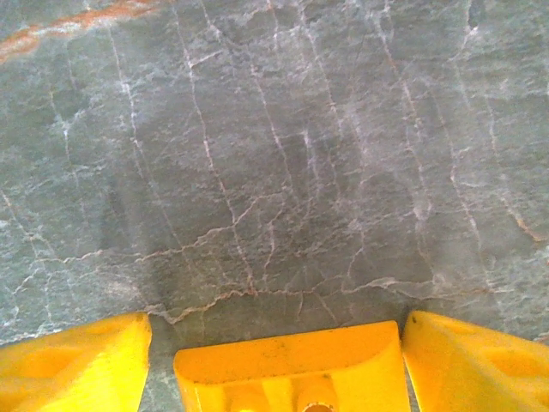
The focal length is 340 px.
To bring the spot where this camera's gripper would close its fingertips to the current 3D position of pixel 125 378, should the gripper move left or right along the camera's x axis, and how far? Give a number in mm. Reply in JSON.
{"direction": "left", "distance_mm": 37}

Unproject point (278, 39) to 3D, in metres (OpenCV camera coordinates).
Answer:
(0.000, -0.042, 0.086)

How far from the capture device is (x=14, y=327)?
10.2 cm

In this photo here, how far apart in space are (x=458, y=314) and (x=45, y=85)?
0.13 m

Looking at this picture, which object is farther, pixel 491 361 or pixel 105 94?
pixel 105 94

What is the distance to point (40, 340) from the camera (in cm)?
7.3

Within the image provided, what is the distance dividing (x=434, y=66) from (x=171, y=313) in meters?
0.10

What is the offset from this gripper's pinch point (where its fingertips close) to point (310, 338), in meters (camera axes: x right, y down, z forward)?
(0.009, 0.002, -0.002)

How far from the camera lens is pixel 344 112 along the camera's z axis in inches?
3.41

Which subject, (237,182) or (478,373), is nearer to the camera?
(478,373)

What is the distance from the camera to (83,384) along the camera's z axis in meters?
0.06

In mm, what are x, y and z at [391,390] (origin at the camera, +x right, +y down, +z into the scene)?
(29, 47, 84)

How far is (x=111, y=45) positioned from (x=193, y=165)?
0.04m

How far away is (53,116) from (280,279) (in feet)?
0.26

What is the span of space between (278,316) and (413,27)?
0.274 ft

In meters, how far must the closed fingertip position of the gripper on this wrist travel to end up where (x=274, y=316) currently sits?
0.004

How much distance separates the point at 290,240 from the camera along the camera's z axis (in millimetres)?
92

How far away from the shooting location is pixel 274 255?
3.65 inches

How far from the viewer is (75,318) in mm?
100

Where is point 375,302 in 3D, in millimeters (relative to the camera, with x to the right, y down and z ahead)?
(27, 27, 92)

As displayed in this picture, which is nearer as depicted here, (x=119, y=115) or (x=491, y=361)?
(x=491, y=361)

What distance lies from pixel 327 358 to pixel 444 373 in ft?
0.09

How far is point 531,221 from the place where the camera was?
86mm

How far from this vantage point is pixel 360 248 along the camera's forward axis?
9.1 centimetres
